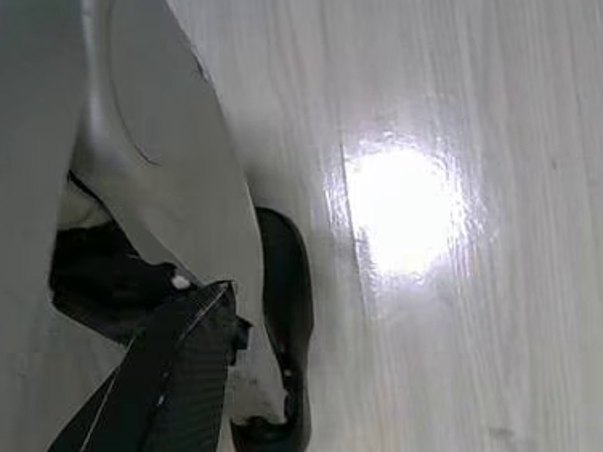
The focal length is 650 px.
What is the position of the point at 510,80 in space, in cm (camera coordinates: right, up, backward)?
(16.9, 11.7, -50.6)

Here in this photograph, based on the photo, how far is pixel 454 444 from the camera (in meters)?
0.513

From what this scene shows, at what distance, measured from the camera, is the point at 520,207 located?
0.508 metres

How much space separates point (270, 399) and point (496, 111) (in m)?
0.282

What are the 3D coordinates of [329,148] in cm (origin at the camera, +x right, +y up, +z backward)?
(2.3, 6.2, -51.7)

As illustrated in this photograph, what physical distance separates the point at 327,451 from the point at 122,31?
0.410 meters

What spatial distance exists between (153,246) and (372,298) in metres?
0.328

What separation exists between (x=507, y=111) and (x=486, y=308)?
0.160 metres

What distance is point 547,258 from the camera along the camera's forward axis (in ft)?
1.663

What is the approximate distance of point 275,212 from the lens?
20.45 inches

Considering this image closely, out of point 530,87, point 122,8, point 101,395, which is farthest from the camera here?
point 530,87

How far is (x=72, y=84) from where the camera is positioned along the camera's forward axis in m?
0.167

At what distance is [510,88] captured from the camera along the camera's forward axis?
1.660 ft

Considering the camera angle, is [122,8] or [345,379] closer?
[122,8]

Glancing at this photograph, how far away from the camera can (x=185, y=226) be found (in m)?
0.225

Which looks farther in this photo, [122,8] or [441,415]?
[441,415]

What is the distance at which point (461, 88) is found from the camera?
1.671 ft

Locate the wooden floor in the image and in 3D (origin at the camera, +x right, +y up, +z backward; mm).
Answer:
(505, 80), at (165, 117, -506)
